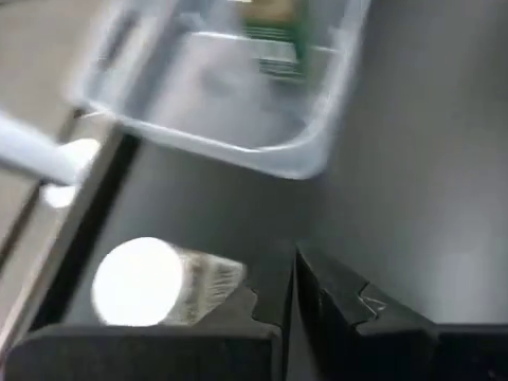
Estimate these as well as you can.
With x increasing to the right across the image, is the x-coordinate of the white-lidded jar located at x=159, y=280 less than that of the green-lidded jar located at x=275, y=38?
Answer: Yes.
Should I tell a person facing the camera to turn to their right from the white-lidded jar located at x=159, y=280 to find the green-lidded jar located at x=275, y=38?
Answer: No.
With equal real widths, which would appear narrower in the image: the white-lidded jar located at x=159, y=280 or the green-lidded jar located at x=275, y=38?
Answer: The green-lidded jar.
